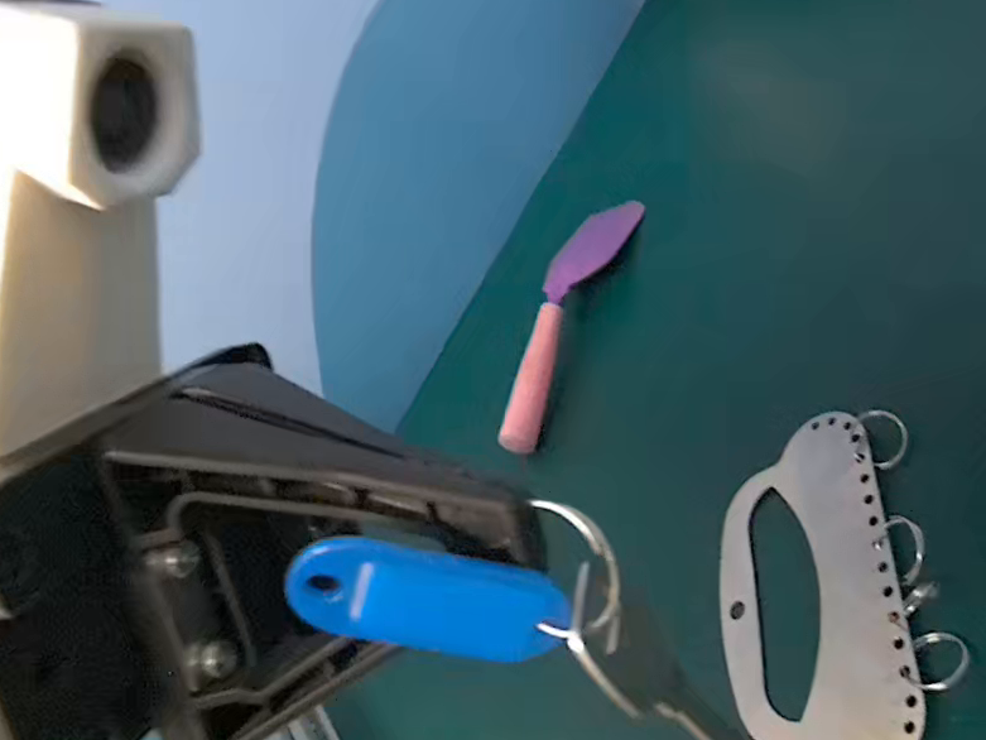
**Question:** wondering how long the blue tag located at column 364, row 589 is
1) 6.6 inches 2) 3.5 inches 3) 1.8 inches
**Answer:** 3

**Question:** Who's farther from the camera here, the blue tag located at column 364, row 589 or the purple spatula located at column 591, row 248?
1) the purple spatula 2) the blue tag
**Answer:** 1

